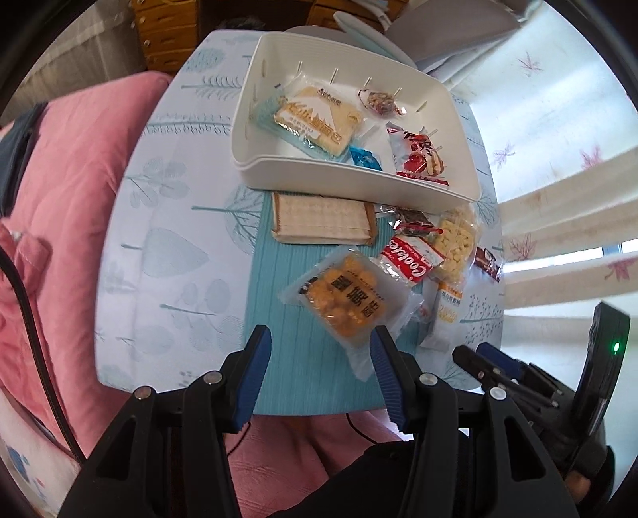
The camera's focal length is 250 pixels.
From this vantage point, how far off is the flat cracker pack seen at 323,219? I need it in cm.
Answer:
around 28.6 cm
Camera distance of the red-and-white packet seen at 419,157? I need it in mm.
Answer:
around 293 mm
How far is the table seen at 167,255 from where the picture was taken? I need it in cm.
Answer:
around 24.5 cm
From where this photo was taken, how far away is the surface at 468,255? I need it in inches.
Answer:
around 12.4 in
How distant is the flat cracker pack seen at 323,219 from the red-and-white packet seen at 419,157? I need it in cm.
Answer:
around 16.3 cm
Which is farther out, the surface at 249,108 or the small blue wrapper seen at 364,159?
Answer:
the small blue wrapper seen at 364,159
